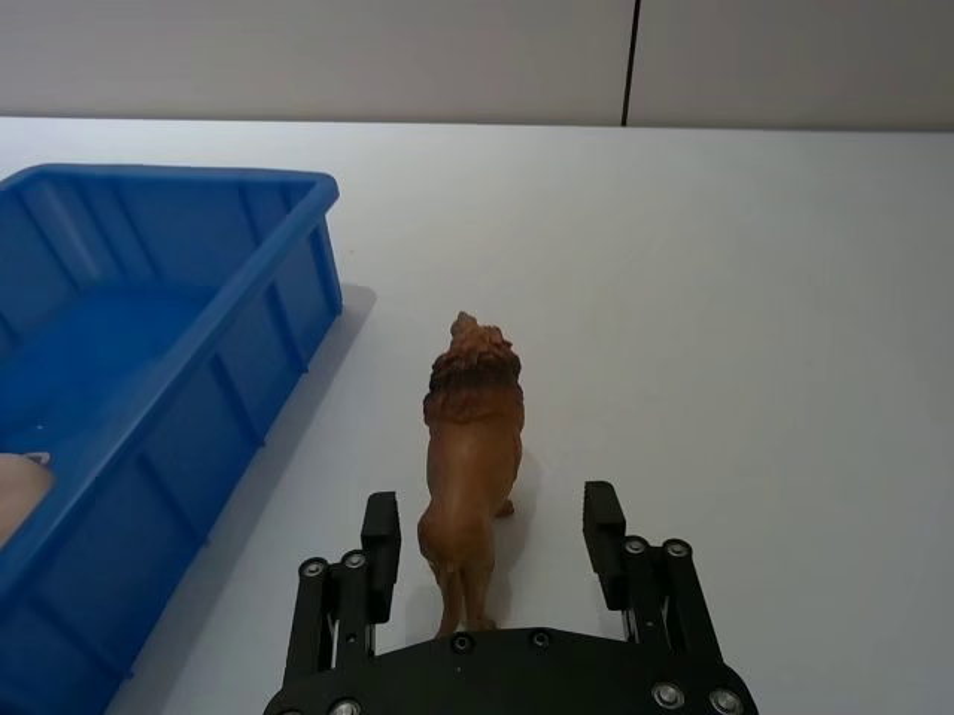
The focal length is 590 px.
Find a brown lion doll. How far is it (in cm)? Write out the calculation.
Pixel: (470, 434)
Edges: (426, 473), (515, 477)
Span in pixels = √((515 − 426)² + (477 − 473)²) = 89 px
Real span ≈ 2.9 cm
Distance from the camera = focal length × real span / span in pixels = 590 × 2.9 / 89 = 19.2 cm
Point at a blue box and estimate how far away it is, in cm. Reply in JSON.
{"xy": [179, 186], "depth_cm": 30.1}
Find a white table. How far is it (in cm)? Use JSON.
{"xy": [775, 298], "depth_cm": 31.5}
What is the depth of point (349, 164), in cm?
46.7
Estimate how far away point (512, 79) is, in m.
0.49
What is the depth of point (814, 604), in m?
0.19
